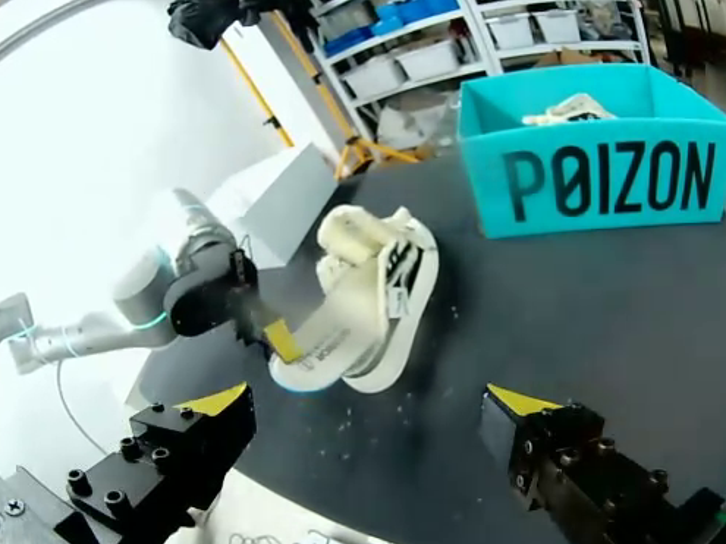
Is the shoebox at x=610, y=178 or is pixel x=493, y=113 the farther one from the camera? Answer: Pixel x=493, y=113.
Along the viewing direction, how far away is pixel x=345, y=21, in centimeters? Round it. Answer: About 189 centimeters.
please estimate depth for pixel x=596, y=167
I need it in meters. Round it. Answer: About 0.27 meters.
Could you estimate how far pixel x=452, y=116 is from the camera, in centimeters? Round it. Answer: About 199 centimeters.
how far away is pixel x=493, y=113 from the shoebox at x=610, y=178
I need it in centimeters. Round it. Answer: About 32 centimeters.
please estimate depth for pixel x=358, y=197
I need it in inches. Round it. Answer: About 27 inches.
